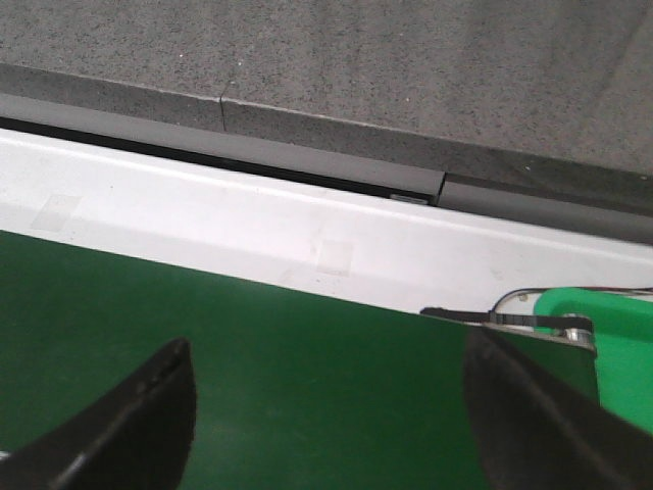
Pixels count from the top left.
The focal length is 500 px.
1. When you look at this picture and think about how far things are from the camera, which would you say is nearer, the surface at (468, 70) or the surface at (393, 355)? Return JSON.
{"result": "surface at (393, 355)"}
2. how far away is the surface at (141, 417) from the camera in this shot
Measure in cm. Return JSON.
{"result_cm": 8.5}
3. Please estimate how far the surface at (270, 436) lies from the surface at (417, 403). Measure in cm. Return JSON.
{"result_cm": 9.2}
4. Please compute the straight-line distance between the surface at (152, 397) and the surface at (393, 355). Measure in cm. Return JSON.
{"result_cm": 25.9}
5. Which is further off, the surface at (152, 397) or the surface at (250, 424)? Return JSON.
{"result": "surface at (250, 424)"}
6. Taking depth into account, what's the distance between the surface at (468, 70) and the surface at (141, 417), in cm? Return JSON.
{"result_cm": 49.3}
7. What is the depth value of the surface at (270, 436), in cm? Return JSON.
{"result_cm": 29.7}
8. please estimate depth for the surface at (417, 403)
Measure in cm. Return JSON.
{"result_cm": 31.2}
